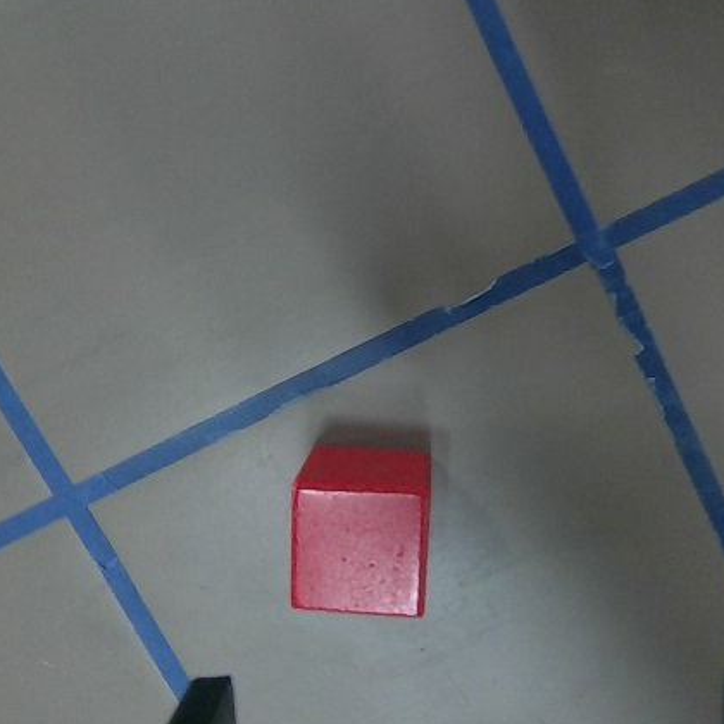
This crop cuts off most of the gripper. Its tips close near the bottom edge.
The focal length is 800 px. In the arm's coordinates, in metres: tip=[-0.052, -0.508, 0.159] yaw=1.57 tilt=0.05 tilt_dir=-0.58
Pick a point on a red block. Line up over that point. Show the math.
Red block: pixel (359, 499)
Where the gripper would land: (457, 477)
Gap right in the image ≈ -0.035 m
Gap up in the image ≈ 0.006 m, after correcting for the viewing angle (in raw pixels, the point is below the landing spot)
Image right, in the arm's axes = (cos(yaw), sin(yaw)) = (cos(1.57), sin(1.57)) = (0.001, 1.000)
Image up, in the arm's axes = (-sin(yaw), cos(yaw)) = (-1.000, 0.001)
Move = gap right * image right + gap up * image up = -0.035 * (0.001, 1.000) + 0.006 * (-1.000, 0.001) = (-0.006, -0.035) m
Target = tip + move = (-0.052, -0.508) + (-0.006, -0.035) = (-0.058, -0.543) m
Distance to move = sqrt((-0.006)^2 + (-0.035)^2) = 0.036 m
Already lined up (within 0.02 m)? 0.036 >= 0.02, so no
